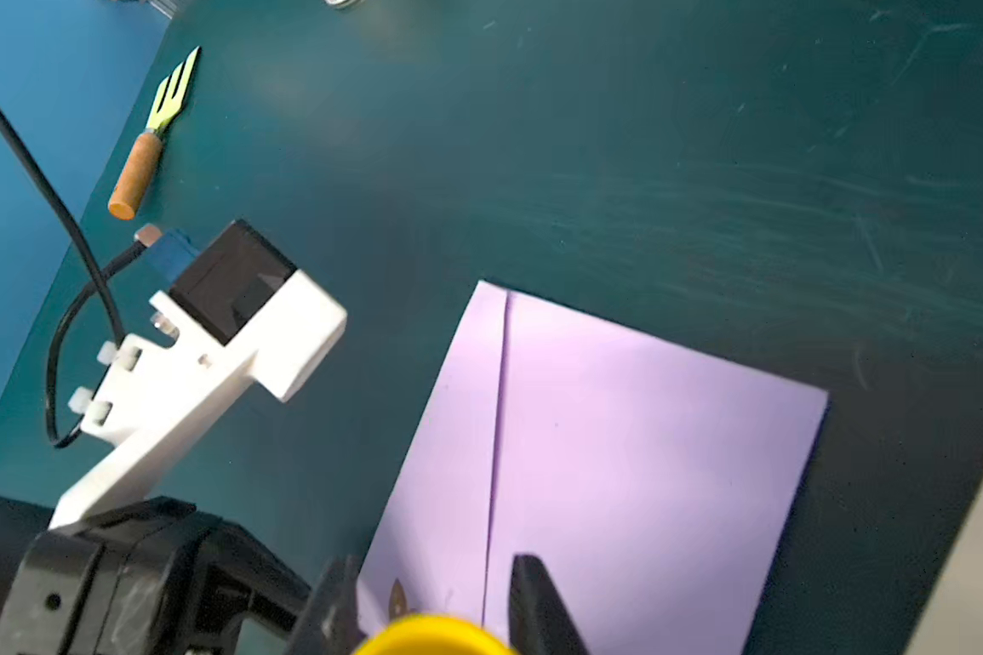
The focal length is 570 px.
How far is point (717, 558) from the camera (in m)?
0.139
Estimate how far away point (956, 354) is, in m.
0.126
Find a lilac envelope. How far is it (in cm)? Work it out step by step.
Pixel: (611, 452)
Edge pixels: (398, 479), (758, 601)
Apparent span = sqrt((758 - 398)^2 + (601 - 479)^2) = 380 px
Physical span ≈ 11.3 cm
Distance from the camera = focal length * physical span / apparent span = 570 * 11.3 / 380 = 16.9 cm
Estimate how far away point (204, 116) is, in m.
0.491
